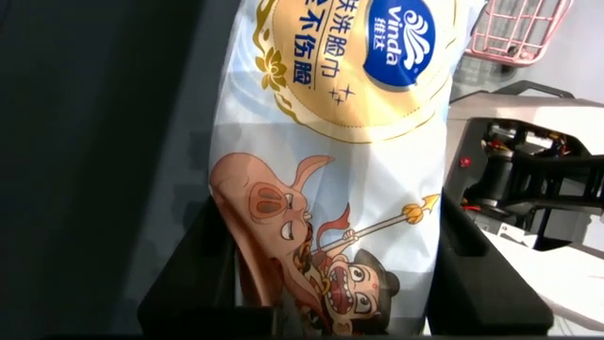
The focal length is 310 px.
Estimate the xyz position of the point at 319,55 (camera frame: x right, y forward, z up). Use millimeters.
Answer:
(5, 86, 33)

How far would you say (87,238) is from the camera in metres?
0.218

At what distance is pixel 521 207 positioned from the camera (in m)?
0.826

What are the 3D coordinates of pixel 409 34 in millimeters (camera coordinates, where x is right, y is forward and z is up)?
(28, 81, 37)

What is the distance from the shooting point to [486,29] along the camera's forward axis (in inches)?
41.13

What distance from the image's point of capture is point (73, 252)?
21.9 centimetres

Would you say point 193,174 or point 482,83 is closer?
point 193,174

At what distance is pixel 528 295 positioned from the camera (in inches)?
3.08

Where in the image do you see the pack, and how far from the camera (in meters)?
[329, 189], 0.087 meters

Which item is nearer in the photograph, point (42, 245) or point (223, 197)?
point (223, 197)

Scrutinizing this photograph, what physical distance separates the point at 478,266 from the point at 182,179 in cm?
18.3

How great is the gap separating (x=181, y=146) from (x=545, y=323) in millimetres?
206

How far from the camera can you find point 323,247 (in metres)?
0.086

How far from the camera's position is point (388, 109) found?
0.084 metres

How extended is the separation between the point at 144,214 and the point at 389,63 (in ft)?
0.637

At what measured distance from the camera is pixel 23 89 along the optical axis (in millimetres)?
241

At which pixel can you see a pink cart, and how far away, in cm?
[528,27], 102.8 cm

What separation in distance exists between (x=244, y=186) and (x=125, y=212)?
165 millimetres

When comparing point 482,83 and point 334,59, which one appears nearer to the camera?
point 334,59
